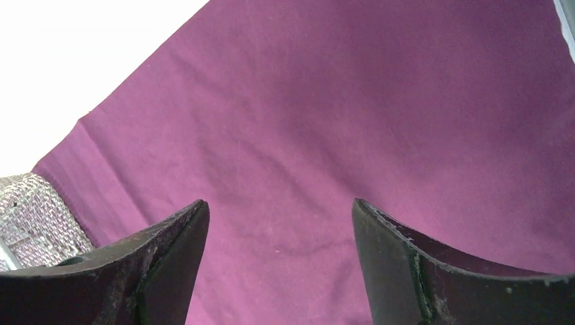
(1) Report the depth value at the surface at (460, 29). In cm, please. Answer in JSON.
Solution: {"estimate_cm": 14.8}
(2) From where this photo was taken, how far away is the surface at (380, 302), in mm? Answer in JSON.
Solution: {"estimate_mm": 105}
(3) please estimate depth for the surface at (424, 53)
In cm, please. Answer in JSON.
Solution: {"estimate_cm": 15.6}
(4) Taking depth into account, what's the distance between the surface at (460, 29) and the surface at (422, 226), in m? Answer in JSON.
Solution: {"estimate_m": 0.114}
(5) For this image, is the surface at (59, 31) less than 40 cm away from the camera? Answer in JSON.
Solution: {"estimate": true}
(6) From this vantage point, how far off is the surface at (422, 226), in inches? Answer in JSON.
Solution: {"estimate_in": 7.2}
